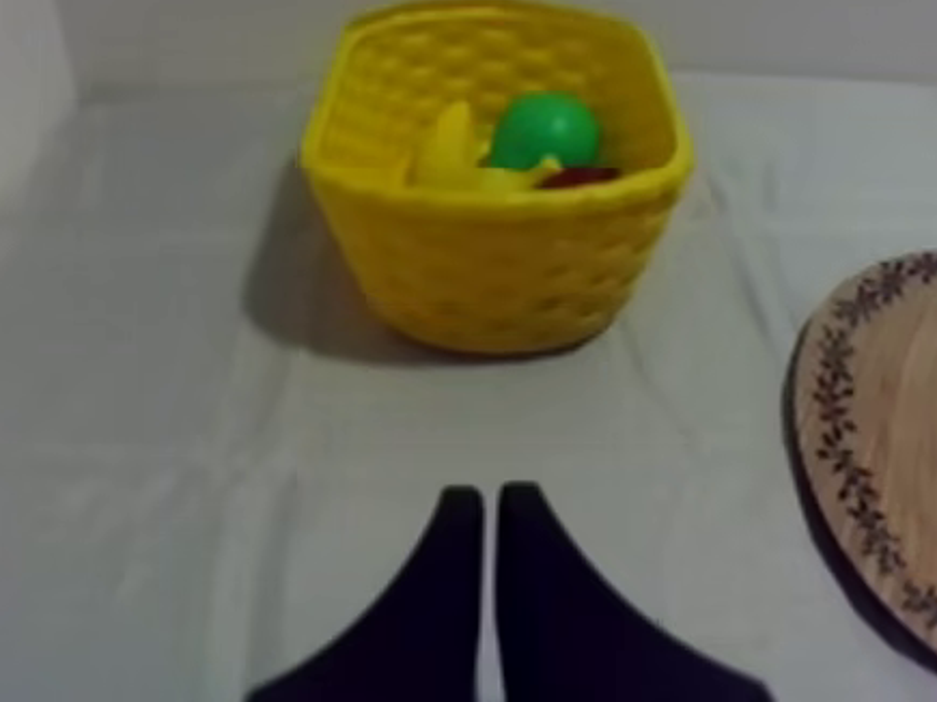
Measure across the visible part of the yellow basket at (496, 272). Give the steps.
Actual span ≈ 17.3 cm
Opposite edges: (304, 138), (668, 211)
Span in the image = √((668 − 304)² + (211 − 138)²) = 371 px
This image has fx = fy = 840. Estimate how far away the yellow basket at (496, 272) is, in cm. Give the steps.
Distance from the camera = focal length × actual span ÷ span in the image = 840 × 17.3 ÷ 371 = 39.2 cm
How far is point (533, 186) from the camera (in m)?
0.465
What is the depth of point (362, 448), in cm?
38.3
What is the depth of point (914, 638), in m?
0.279
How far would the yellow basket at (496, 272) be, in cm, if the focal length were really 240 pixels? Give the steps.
Distance from the camera = focal length × actual span ÷ span in the image = 240 × 17.3 ÷ 371 = 11.2 cm
